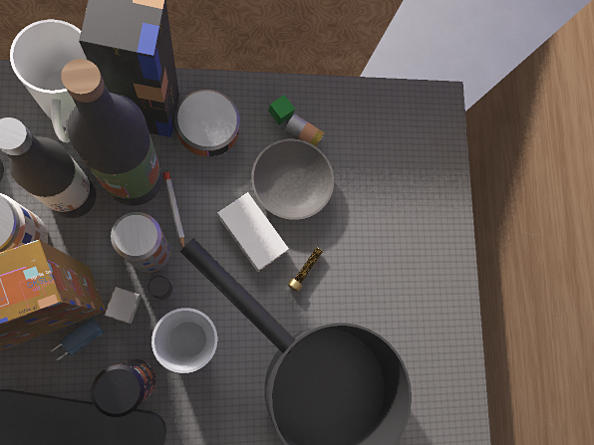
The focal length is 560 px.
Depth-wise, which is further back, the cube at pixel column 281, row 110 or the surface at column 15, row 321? cube at pixel column 281, row 110
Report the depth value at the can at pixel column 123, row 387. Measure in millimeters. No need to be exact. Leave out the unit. 572
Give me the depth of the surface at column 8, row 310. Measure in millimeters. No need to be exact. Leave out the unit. 498
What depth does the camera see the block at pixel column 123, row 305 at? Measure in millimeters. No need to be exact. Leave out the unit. 698
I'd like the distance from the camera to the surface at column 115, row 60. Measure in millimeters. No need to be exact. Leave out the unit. 568
